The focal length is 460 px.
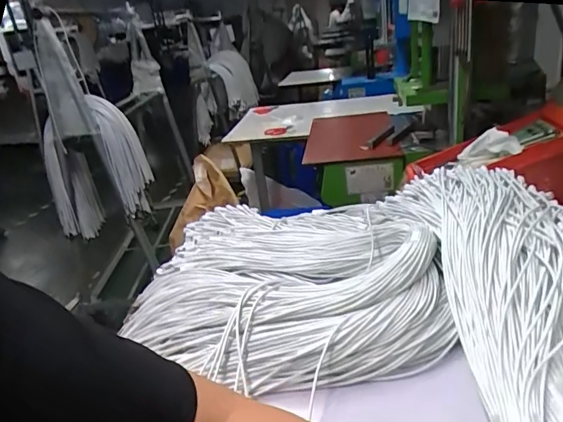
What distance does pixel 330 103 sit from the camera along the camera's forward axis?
186.3 cm

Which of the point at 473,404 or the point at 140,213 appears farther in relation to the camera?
the point at 140,213

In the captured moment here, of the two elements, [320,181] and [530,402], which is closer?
[530,402]

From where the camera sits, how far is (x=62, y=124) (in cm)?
169.0

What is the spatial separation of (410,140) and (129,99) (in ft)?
6.348

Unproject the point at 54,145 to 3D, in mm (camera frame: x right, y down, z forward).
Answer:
(-849, -244, 1737)

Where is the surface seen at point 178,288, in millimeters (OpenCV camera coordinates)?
(-154, 116, 693)

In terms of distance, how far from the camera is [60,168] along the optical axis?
1.823 m

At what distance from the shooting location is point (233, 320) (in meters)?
0.586

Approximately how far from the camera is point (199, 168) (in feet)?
6.854

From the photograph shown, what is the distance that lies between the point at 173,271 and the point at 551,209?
21.56 inches

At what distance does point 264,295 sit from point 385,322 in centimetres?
16.2

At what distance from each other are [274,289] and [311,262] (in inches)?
5.38

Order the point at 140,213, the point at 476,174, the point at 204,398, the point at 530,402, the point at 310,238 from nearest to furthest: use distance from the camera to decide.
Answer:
the point at 204,398 → the point at 530,402 → the point at 476,174 → the point at 310,238 → the point at 140,213

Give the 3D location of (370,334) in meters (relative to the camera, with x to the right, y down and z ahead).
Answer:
(0.105, 0.146, 0.550)

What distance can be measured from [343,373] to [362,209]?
40.3 cm

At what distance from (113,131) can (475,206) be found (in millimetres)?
1495

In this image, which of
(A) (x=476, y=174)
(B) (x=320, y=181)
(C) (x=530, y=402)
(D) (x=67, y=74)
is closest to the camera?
(C) (x=530, y=402)

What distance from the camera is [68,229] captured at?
1912mm

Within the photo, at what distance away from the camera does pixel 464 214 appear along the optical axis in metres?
0.622

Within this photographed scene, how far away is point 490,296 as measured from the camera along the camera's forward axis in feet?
1.601

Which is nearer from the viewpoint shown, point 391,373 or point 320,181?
point 391,373

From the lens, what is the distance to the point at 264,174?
6.891ft
